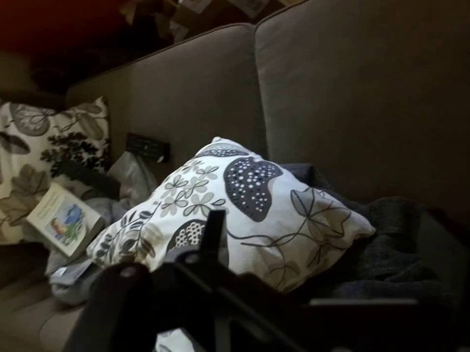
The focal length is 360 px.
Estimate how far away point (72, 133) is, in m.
1.05
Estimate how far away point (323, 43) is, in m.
0.69
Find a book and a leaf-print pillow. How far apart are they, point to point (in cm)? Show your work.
Book: pixel (66, 219), depth ≈ 93.1 cm
Leaf-print pillow: pixel (255, 214), depth ≈ 54.7 cm
Offset in the image plane ≈ 49.3 cm
Depth offset = 93.1 - 54.7 = 38.4 cm
Distance = √(offset in the image plane² + depth offset²) = √(49.3² + 38.4²) = 62.5 cm
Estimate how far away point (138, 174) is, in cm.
95.1
